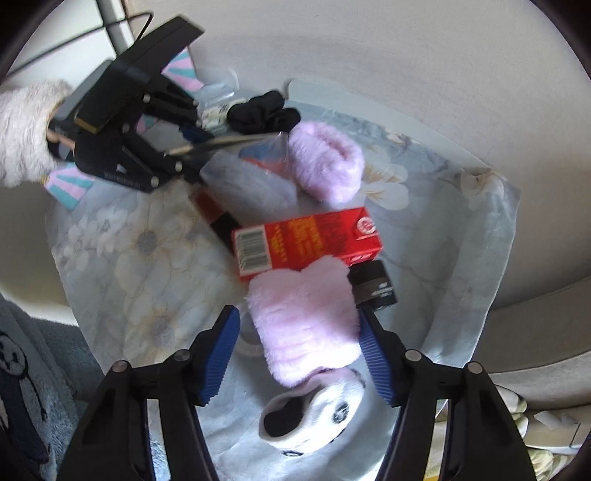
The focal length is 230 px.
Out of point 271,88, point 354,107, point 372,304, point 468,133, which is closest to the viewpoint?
point 372,304

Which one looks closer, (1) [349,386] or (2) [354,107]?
(1) [349,386]

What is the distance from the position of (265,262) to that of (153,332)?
118 millimetres

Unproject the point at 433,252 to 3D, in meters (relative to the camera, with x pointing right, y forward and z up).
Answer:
(0.113, 0.161, -0.002)

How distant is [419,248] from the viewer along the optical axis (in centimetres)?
16.4

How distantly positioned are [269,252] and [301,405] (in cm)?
7.9

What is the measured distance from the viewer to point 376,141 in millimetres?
213

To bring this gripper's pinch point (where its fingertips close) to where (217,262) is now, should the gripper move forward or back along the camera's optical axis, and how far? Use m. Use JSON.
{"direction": "forward", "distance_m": 0.038}

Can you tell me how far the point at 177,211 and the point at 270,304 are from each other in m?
0.146

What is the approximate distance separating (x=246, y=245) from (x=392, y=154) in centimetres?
18.0

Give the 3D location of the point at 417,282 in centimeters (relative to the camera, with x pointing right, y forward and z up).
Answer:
(9.2, 15.3, -2.5)

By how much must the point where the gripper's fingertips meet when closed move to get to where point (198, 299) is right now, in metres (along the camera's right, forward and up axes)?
(-0.073, 0.027, -0.001)

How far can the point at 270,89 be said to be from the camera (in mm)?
257

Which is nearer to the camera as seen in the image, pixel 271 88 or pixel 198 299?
pixel 198 299

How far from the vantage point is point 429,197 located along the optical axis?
0.599 feet

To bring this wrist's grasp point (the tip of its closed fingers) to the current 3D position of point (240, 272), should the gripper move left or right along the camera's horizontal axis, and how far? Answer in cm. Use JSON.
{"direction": "left", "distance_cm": 2.9}

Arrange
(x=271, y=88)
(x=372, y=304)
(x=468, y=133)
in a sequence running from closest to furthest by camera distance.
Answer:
(x=372, y=304)
(x=468, y=133)
(x=271, y=88)

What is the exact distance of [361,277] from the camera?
128mm

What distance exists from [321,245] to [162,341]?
0.458 feet

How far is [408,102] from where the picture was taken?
16.9 cm

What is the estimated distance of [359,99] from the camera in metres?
0.200

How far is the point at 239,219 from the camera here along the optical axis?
16.0 cm

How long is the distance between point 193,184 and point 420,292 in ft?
0.717

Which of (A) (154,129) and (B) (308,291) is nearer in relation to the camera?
(B) (308,291)

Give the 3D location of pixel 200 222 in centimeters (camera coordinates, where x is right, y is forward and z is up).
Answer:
(-8.1, 18.3, 2.3)

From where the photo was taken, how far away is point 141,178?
0.149 metres

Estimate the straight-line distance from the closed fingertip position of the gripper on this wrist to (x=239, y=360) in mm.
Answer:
56
